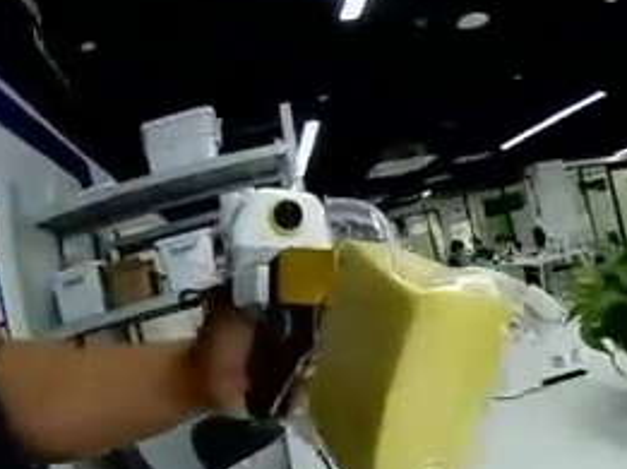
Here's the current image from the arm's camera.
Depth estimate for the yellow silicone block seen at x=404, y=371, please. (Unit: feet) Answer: 0.5 feet
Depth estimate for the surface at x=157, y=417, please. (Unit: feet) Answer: 1.2 feet
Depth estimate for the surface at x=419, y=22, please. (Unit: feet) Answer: 11.5 feet
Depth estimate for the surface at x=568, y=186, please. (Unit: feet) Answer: 17.0 feet
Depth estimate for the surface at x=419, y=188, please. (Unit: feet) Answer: 19.2 feet
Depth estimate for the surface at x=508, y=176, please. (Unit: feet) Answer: 18.2 feet
